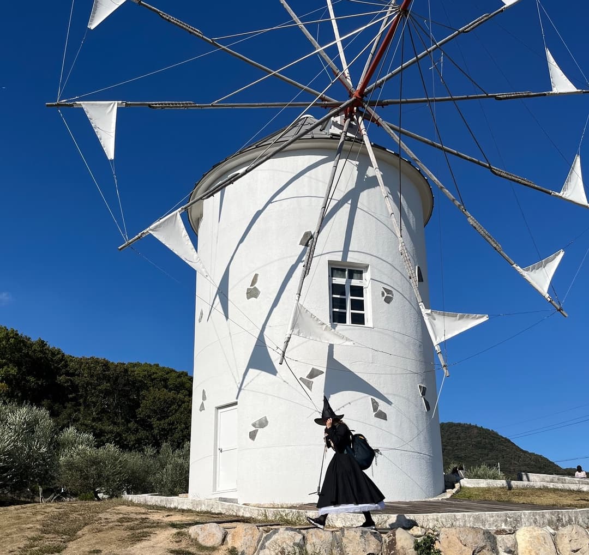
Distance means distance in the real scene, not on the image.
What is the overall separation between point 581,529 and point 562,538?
1.01ft

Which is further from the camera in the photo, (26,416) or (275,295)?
(26,416)

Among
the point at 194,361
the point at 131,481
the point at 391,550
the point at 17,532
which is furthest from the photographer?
the point at 131,481

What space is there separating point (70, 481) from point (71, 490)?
409 mm

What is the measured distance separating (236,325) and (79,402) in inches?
835

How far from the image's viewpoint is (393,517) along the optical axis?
9.26 meters

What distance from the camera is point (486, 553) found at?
7699 millimetres

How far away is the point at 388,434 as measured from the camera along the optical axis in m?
13.1

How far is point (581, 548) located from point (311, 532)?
136 inches

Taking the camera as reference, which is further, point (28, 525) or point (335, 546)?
point (28, 525)

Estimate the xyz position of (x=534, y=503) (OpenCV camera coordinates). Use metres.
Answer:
(4.75, 4.47, 12.39)

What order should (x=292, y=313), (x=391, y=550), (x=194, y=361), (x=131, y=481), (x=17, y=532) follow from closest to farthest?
(x=391, y=550) < (x=17, y=532) < (x=292, y=313) < (x=194, y=361) < (x=131, y=481)

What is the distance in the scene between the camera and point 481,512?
30.7ft

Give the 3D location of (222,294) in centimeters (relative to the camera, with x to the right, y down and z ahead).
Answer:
(-170, 39, 1472)

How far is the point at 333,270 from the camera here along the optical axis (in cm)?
1413

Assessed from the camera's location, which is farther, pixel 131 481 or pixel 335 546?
pixel 131 481

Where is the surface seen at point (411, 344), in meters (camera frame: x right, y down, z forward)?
(2.66, 1.52, 14.27)

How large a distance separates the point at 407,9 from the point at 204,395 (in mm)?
9296

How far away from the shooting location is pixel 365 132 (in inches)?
561

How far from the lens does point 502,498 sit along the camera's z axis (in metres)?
13.0

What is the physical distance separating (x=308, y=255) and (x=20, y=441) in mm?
9177

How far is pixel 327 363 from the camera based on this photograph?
517 inches

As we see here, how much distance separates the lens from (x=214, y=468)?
1387 centimetres
